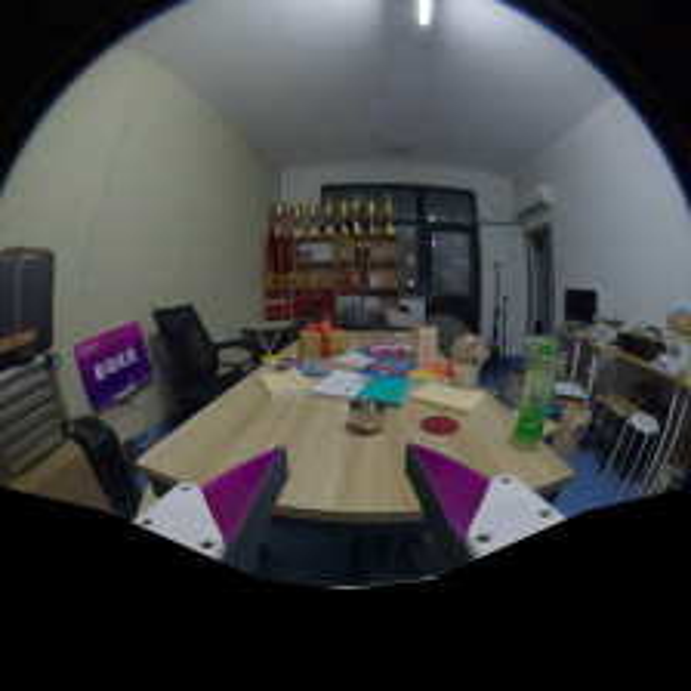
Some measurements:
depth from camera for the spot at pixel (455, 282)
Report lengths in m. Leave out the unit. 3.60
Measure how far the spot at pixel (501, 448) and the spot at pixel (562, 291) are from each other. Report lengths in m. Leave out the unit. 3.20
Please determine how far apart the spot at pixel (559, 303) and the spot at pixel (198, 294) are. Report lengths in m. Leave out the unit. 4.01
Can you tell how far the spot at pixel (198, 294) is from the camera, in m? Leave out the unit. 2.07
Say the depth of the spot at pixel (562, 291). Report lengths in m. Leave out the unit. 2.46
Do you think the spot at pixel (501, 448) or the spot at pixel (365, 232) is closer to the camera? spot at pixel (501, 448)
How far is the spot at pixel (559, 303) from where the picture was taken, in m? Leave out the unit. 2.57
What's the camera's distance to the spot at pixel (263, 189), in m? Leave out the unit. 3.08
